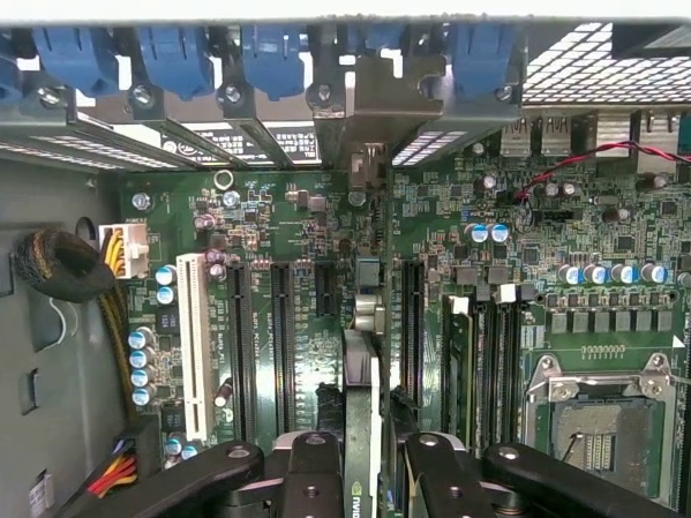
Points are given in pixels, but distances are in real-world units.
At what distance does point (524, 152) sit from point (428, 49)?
0.12 metres

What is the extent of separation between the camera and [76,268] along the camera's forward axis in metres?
0.16

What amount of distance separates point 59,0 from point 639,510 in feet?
0.39

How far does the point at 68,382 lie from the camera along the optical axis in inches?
7.03

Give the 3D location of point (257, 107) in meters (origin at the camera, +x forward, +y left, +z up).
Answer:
(0.102, 0.020, 0.034)

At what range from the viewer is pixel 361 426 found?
0.14 m

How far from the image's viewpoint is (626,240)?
217mm

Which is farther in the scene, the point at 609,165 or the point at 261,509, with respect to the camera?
the point at 609,165

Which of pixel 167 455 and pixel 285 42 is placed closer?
pixel 285 42

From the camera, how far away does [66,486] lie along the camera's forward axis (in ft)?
0.58

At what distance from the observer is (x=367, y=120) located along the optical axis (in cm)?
10.7

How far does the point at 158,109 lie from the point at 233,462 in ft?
0.26

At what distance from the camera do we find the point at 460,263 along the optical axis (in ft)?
0.71

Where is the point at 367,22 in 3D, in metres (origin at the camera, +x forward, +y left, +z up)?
(0.065, -0.003, 0.034)

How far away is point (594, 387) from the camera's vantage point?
0.22m

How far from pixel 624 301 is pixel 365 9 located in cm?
21.4

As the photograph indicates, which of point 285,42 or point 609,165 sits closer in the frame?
point 285,42

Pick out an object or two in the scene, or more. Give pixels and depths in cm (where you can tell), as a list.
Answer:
- green motherboard (299, 212): 21.3 cm
- CPU socket (592, 426): 22.5 cm
- gpu (365, 328)
